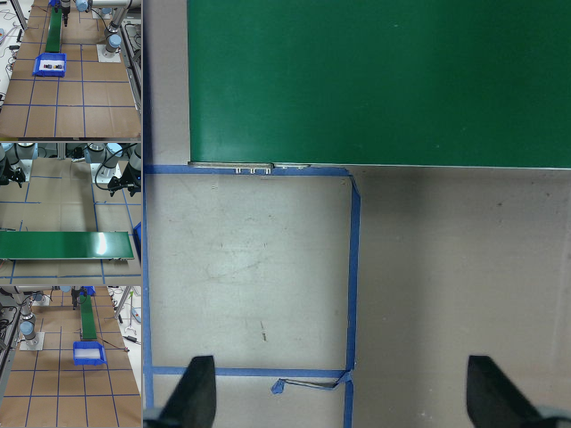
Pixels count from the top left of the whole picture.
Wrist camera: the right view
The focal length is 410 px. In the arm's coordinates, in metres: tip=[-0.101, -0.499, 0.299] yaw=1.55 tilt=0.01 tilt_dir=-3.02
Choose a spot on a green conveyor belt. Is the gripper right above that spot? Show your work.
Green conveyor belt: at (392, 80)
Where the gripper would land: (326, 238)
Error right in the picture ≈ 0.060 m
Error up in the picture ≈ 0.156 m
Picture right, in the arm's axes = (cos(yaw), sin(yaw)) = (cos(1.55), sin(1.55)) = (0.021, 1.000)
Picture up, in the arm's axes = (-sin(yaw), cos(yaw)) = (-1.000, 0.021)
Move = error right · picture right + error up · picture up = 0.060 · (0.021, 1.000) + 0.156 · (-1.000, 0.021) = (-0.155, 0.063) m
Target = tip + move = (-0.101, -0.499) + (-0.155, 0.063) = (-0.256, -0.436) m
Length of the move = √((-0.155)² + 0.063²) = 0.167 m
Lined up (within 0.02 m)? 0.167 ≥ 0.02, so no
